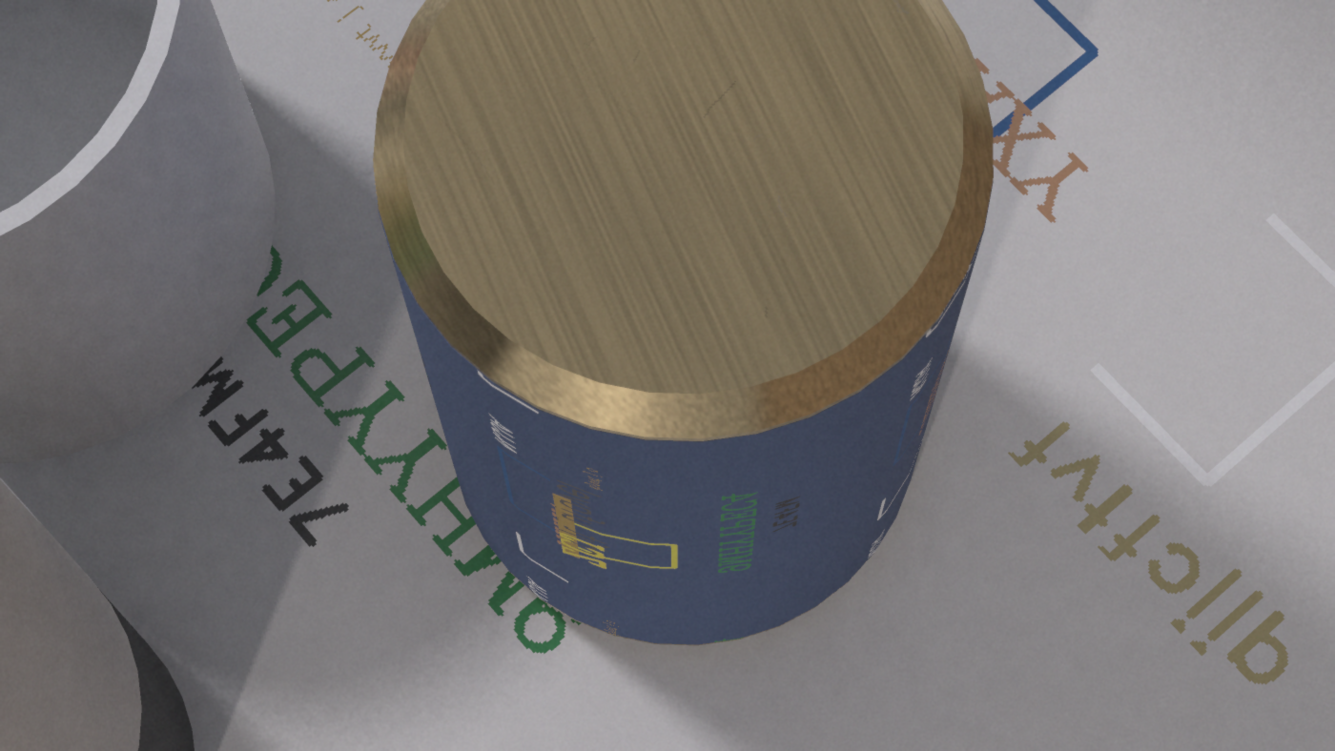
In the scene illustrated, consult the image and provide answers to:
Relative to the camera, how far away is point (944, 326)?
293 mm

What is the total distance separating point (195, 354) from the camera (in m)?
0.386

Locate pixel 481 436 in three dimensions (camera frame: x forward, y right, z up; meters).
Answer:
(0.311, -0.024, -0.008)

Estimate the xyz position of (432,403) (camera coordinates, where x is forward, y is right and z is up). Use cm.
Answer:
(39.2, -3.8, -0.5)

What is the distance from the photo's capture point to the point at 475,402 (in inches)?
11.72

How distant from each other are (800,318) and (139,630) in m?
0.148

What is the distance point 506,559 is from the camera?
371 mm

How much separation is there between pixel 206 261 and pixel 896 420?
118 mm

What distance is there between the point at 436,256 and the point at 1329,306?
17.7 centimetres

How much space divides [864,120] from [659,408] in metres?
0.043

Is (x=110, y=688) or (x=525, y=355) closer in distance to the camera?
(x=525, y=355)

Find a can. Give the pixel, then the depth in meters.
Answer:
(684, 285), 0.281 meters

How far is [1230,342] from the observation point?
1.296 ft

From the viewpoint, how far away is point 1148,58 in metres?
0.412

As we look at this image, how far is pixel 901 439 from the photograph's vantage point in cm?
32.3

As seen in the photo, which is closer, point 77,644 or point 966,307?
point 77,644

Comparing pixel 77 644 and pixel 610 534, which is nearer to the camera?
pixel 77 644

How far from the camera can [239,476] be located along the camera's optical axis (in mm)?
388
